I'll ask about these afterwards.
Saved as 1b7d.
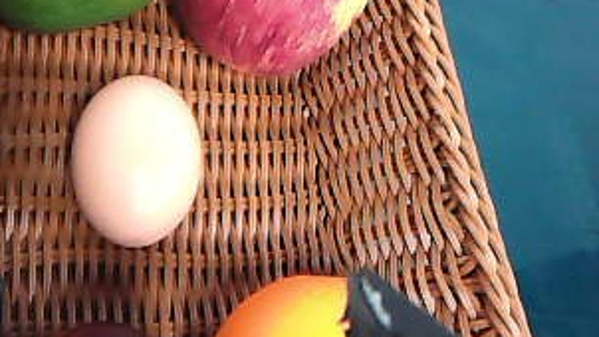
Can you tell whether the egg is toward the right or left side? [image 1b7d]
left
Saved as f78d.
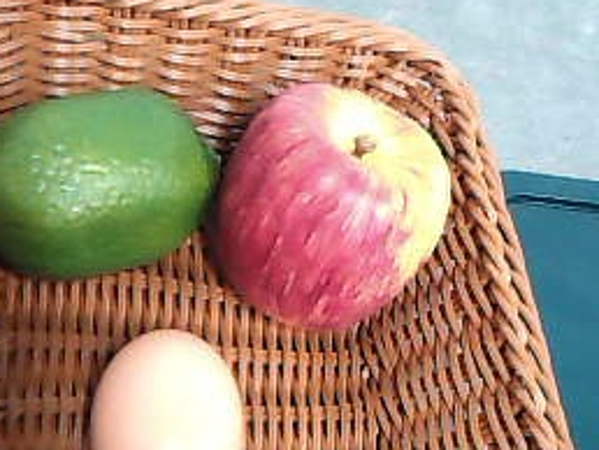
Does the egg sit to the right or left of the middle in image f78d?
left
